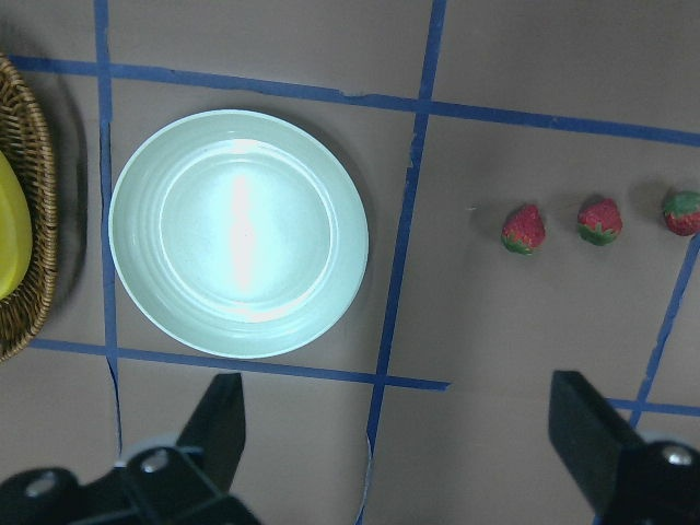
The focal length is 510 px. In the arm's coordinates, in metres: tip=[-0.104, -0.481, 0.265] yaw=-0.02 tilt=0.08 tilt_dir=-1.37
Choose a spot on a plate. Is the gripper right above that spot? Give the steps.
Plate: at (238, 241)
Spot straight below the gripper: (373, 216)
Error right in the picture ≈ -0.108 m
Error up in the picture ≈ -0.016 m
Picture right, in the arm's axes = (cos(yaw), sin(yaw)) = (cos(-0.02), sin(-0.02)) = (1.000, -0.020)
Picture up, in the arm's axes = (-sin(yaw), cos(yaw)) = (0.020, 1.000)
Move = error right × picture right + error up × picture up = -0.108 × (1.000, -0.020) + (-0.016) × (0.020, 1.000) = (-0.108, -0.014) m
Target = tip + move = (-0.104, -0.481) + (-0.108, -0.014) = (-0.212, -0.495) m
Length of the move = √((-0.108)² + (-0.014)²) = 0.109 m
Lined up (within 0.02 m)? 0.109 ≥ 0.02, so no
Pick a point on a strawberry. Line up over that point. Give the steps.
Strawberry: at (523, 229)
Spot straight below the gripper: (373, 216)
Error right in the picture ≈ 0.112 m
Error up in the picture ≈ -0.006 m
Picture right, in the arm's axes = (cos(yaw), sin(yaw)) = (cos(-0.02), sin(-0.02)) = (1.000, -0.020)
Picture up, in the arm's axes = (-sin(yaw), cos(yaw)) = (0.020, 1.000)
Move = error right × picture right + error up × picture up = 0.112 × (1.000, -0.020) + (-0.006) × (0.020, 1.000) = (0.112, -0.008) m
Target = tip + move = (-0.104, -0.481) + (0.112, -0.008) = (0.008, -0.489) m
Length of the move = √(0.112² + (-0.008)²) = 0.112 m
Lined up already (within 0.02 m)? 0.112 ≥ 0.02, so no
